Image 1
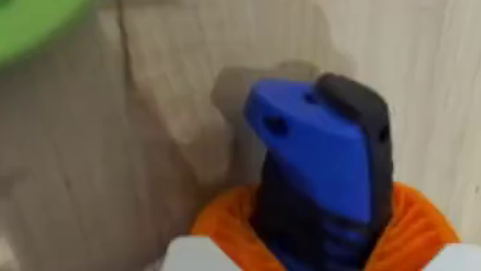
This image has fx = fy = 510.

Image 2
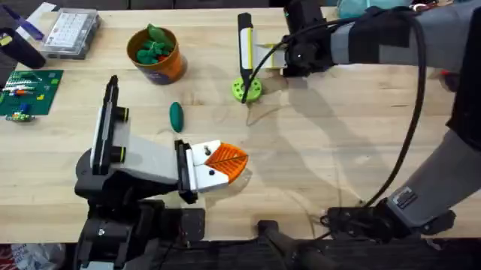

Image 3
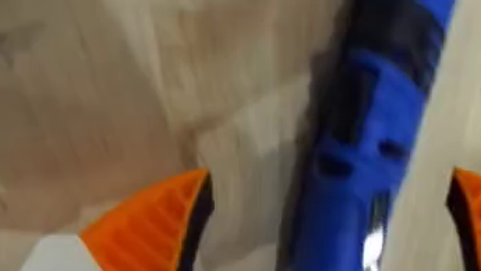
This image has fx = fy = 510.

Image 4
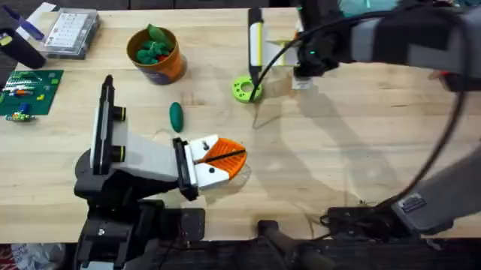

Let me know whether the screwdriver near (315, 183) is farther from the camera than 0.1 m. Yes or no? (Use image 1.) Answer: Yes.
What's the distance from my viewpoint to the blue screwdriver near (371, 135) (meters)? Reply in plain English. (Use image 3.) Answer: 0.183 m, roughly.
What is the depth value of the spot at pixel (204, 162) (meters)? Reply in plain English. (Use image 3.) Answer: I'd say 0.202 m.
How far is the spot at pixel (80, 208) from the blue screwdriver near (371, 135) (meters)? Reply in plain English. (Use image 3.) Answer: Just about 0.105 m.
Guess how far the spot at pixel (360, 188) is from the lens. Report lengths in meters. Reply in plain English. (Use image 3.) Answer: The spot at pixel (360, 188) sits about 0.188 m away.
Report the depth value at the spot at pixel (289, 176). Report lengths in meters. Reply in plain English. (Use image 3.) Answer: It's about 0.230 m away.
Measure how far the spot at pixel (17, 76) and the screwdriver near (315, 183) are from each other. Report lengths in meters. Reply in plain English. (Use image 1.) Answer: Close to 0.088 m.
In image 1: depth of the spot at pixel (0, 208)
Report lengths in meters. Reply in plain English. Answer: Close to 0.161 m.
